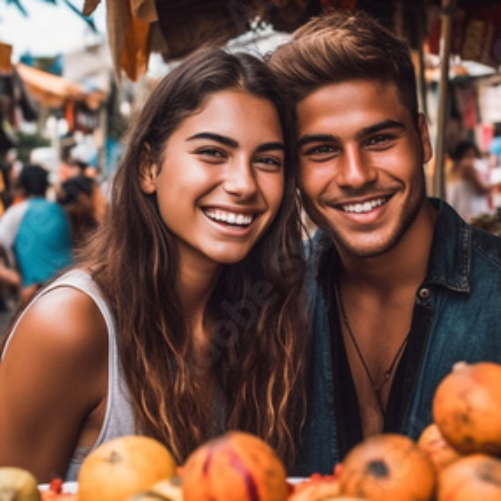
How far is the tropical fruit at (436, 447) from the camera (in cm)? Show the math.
Edge pixels: (423, 430), (450, 464)
Real size: about 7.5 cm
Apparent size = sqrt((450 - 423)^2 + (464 - 430)^2) = 43 px
Focal length: about 770 px
Depth = focal length * real size / apparent size = 770 * 7.5 / 43 = 134.3 cm
